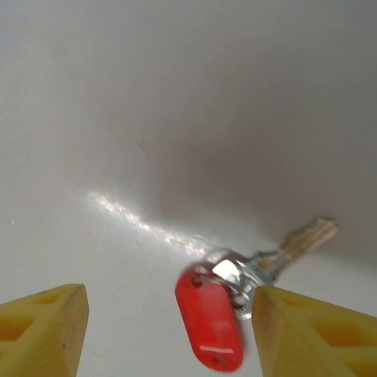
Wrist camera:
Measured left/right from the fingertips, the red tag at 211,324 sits 17 millimetres to the right.
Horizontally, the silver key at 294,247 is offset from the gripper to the right.
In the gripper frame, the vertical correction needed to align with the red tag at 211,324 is 31 millimetres down.
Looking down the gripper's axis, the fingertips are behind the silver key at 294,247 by 20 millimetres.
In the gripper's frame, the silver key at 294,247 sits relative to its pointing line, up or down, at 4 millimetres up.
